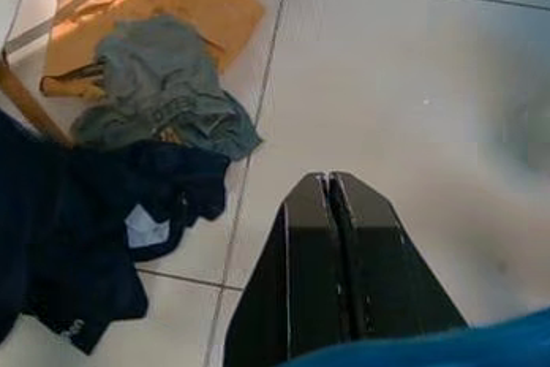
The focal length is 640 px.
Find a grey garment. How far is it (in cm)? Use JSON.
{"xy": [160, 76], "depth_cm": 98.8}
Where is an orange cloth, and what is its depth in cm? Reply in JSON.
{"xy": [223, 15], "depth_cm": 105.6}
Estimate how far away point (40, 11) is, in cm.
107.4
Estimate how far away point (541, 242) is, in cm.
91.2
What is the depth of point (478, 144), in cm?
97.1
